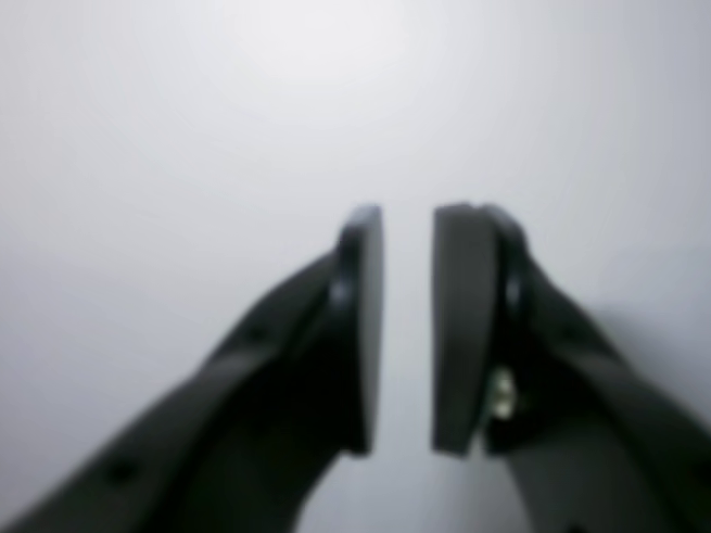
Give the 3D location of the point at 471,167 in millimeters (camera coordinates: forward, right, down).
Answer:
(164, 33, -28)

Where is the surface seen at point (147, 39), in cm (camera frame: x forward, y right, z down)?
(18.3, -6.0, -6.6)

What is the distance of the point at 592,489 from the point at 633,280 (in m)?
0.101

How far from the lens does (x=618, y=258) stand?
0.513 ft

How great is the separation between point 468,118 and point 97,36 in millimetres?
113

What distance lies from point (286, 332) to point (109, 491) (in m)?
0.032

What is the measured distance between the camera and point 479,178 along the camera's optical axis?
16.4 cm

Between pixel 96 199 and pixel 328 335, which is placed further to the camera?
pixel 96 199

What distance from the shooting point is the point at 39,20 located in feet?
0.628

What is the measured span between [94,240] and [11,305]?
0.133ft

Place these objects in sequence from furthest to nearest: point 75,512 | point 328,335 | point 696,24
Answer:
point 696,24 → point 328,335 → point 75,512

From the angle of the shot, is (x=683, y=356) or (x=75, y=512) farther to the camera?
(x=683, y=356)

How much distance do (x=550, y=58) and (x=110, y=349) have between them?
16.3cm

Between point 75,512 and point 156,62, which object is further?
point 156,62

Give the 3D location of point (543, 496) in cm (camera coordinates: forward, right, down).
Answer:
(8.5, 2.8, 3.5)

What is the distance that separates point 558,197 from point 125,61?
13.3 cm

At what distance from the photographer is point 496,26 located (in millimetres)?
158

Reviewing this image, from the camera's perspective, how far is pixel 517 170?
0.530ft

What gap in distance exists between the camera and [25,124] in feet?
0.651

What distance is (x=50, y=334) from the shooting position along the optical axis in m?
0.208

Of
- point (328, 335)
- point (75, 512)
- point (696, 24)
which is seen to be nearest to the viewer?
point (75, 512)

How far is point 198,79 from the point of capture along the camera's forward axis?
181 millimetres

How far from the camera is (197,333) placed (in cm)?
19.3
